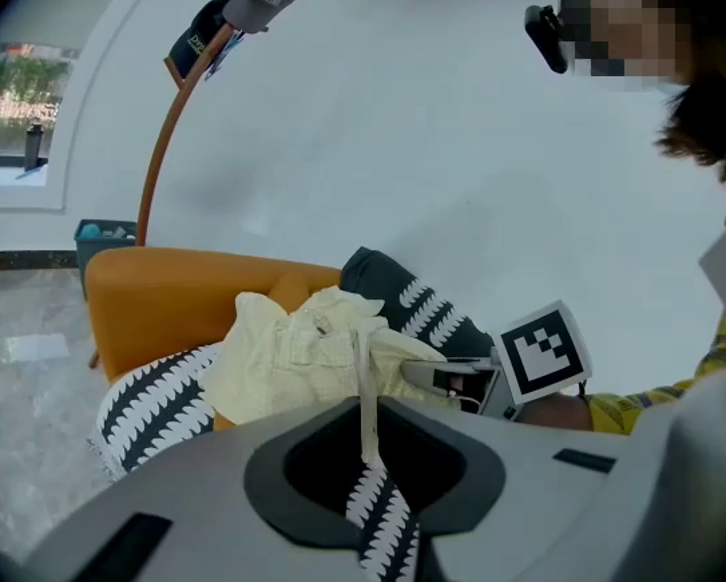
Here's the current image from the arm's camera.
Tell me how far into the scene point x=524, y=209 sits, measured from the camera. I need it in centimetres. About 44.6 cm
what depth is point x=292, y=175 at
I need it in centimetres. About 87.3 cm
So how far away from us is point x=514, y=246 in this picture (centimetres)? About 46.6 cm
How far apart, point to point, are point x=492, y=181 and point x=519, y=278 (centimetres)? About 29.0 cm
